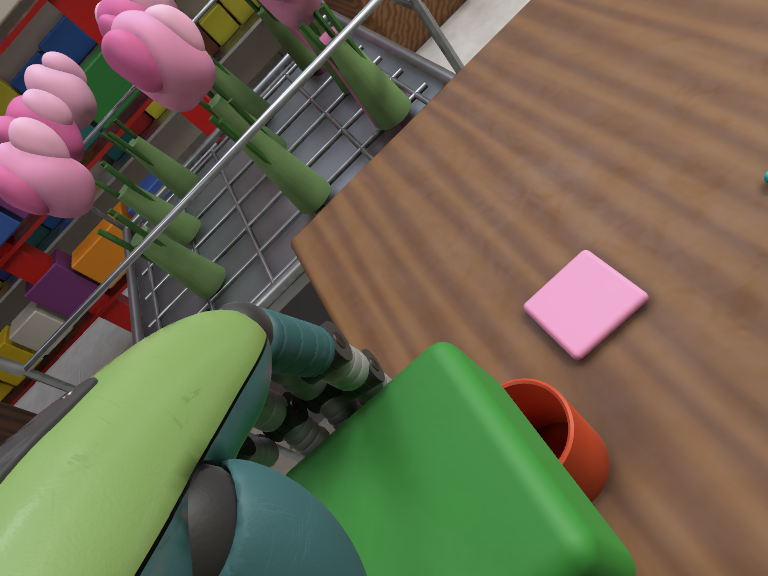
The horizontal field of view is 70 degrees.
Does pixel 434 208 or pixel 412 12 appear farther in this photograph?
pixel 412 12

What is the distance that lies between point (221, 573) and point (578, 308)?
46.9cm

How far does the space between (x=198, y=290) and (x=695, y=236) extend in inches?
40.86

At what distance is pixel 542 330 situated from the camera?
53.2 cm

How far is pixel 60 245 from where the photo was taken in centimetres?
364.6

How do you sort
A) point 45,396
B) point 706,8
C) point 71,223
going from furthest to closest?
point 71,223 > point 45,396 > point 706,8

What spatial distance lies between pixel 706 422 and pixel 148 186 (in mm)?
2388

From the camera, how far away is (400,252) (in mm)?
710

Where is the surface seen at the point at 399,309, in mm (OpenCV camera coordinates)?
(19, 26, 660)

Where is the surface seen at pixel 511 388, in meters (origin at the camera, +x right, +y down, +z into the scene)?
(0.098, 0.077, 0.424)

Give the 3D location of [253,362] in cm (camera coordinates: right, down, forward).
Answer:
(-2.9, 1.6, 12.1)

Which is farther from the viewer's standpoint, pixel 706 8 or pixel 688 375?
pixel 706 8

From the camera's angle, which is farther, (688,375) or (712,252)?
(712,252)

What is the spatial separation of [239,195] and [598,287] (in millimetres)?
1173

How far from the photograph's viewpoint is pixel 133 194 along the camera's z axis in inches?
54.15

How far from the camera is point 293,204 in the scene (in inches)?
51.04

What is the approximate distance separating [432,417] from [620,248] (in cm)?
41.1

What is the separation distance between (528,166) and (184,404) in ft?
2.011

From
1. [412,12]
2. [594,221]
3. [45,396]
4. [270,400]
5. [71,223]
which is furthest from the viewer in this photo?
[71,223]

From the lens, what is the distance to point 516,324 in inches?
21.76

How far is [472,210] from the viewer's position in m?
0.670

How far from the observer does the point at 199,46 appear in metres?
0.940

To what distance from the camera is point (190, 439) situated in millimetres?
94
